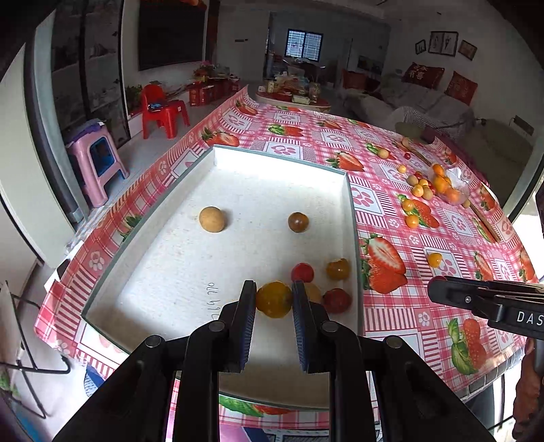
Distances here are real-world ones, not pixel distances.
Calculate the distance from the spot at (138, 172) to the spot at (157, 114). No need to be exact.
Estimated: 27 in.
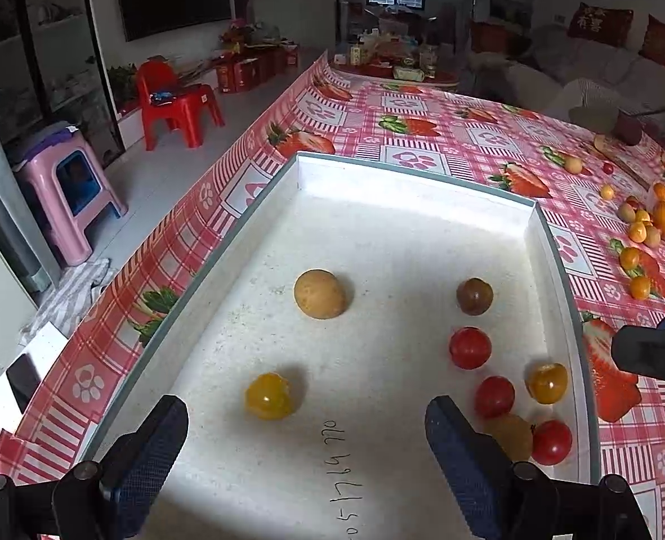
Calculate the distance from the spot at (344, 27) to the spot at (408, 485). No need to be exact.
Estimated: 224 in.
